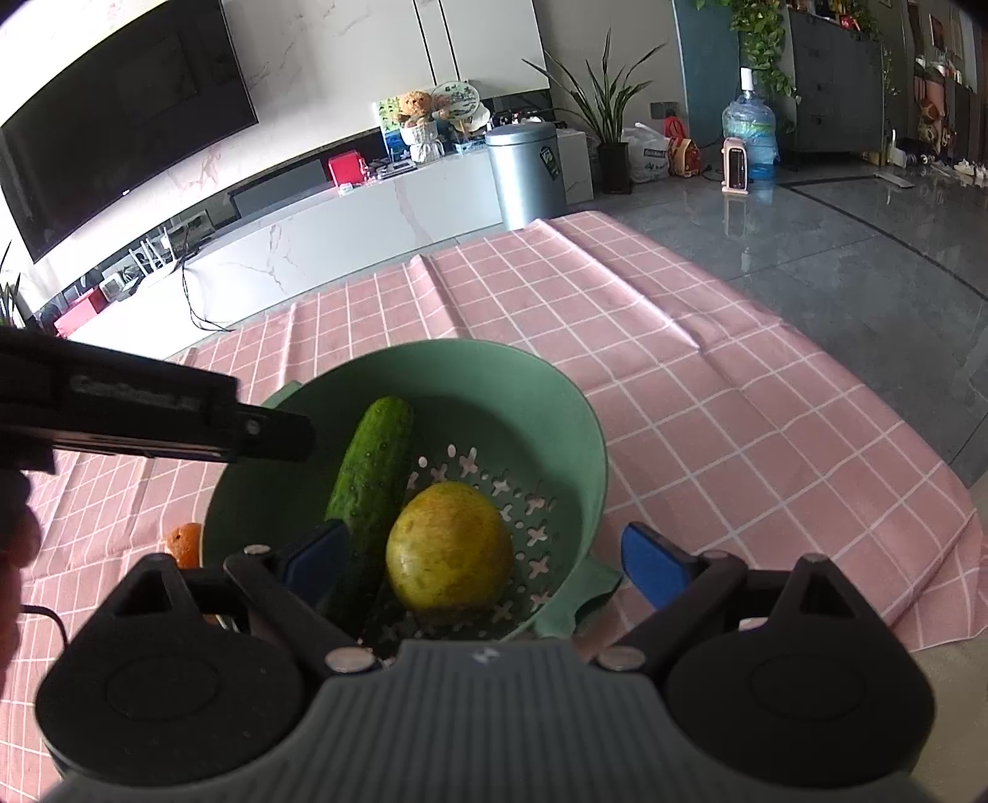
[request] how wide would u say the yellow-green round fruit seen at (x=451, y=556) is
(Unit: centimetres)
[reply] roughly 6 centimetres
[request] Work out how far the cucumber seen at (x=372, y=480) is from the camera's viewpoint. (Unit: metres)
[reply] Maybe 0.23 metres.
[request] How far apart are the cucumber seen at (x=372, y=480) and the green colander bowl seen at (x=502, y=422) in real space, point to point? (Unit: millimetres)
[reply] About 85 millimetres apart.
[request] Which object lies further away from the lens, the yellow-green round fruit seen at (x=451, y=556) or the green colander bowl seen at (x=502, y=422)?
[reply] I think the green colander bowl.
